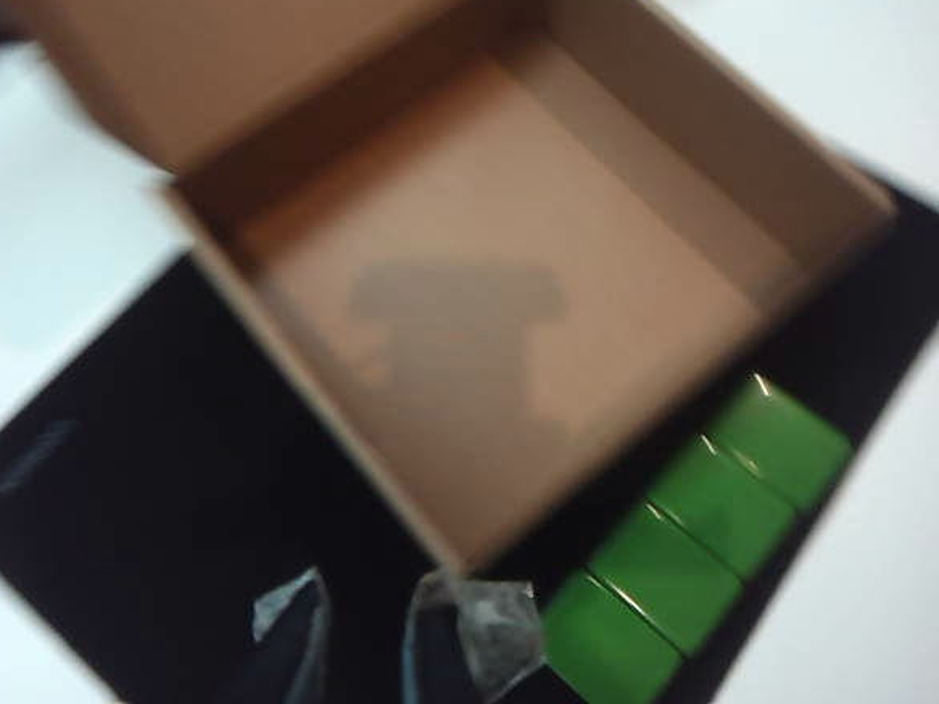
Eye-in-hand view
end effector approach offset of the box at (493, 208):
25.7 centimeters
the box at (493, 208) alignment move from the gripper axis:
Right 3.3 centimeters, down 4.0 centimeters
